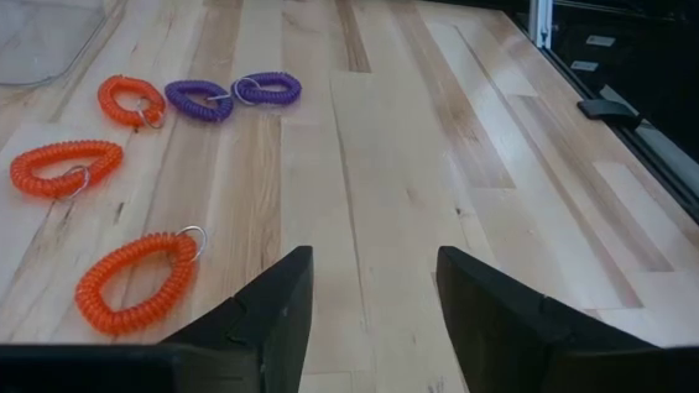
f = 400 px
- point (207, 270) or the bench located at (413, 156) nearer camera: Point (207, 270).
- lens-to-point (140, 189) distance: 252 mm.
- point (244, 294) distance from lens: 75 mm.
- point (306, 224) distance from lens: 256 mm.
